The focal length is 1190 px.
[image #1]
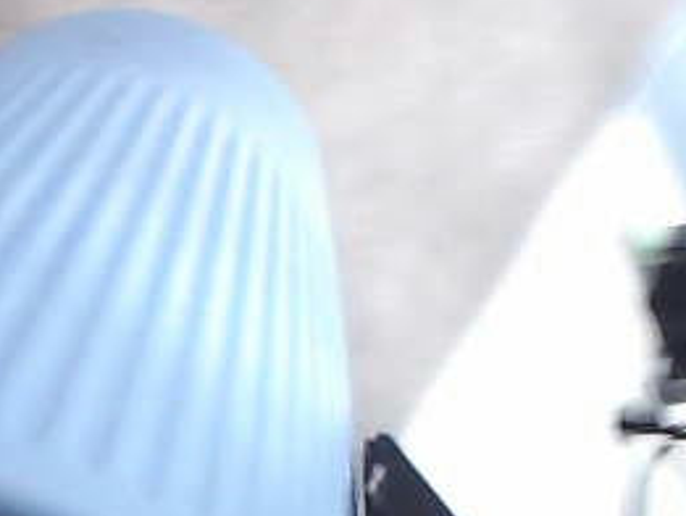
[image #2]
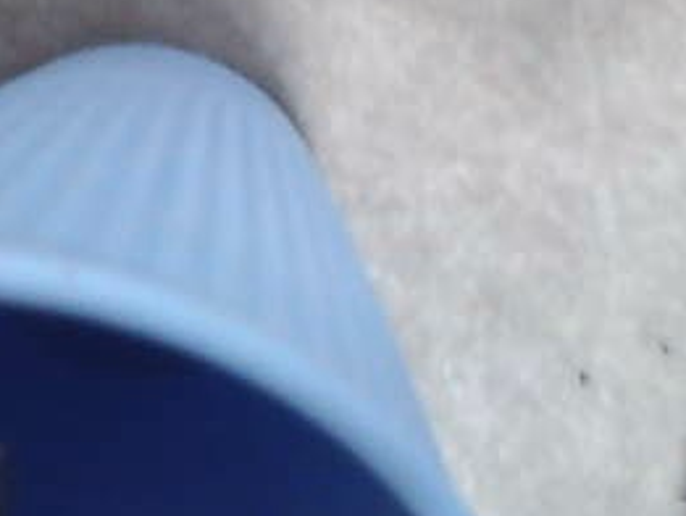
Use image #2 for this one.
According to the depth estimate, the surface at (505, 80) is 0.178 metres from the camera.
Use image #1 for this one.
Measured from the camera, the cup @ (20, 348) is 0.087 metres away.
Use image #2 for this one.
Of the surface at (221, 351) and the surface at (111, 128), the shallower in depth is the surface at (221, 351).
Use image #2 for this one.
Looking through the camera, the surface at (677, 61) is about 0.178 metres away.
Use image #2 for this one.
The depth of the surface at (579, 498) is 0.209 metres.
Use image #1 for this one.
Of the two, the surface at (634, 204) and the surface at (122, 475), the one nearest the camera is the surface at (122, 475).
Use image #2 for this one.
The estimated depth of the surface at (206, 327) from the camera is 0.078 metres.
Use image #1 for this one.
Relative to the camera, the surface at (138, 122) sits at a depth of 0.131 metres.
